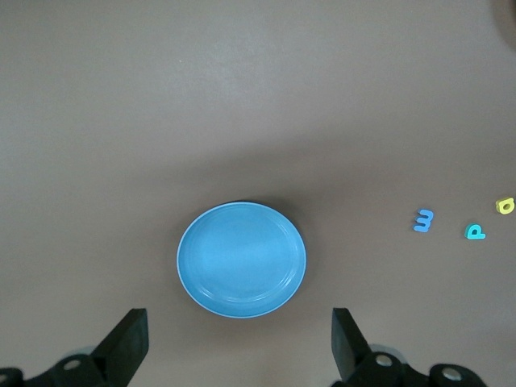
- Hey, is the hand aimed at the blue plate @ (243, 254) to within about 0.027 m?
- no
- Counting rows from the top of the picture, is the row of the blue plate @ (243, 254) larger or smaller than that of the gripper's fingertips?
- smaller
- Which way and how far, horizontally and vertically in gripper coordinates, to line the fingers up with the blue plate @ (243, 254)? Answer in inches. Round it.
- left 1 in, down 2 in
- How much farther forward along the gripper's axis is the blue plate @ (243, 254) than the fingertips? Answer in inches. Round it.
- around 13 in
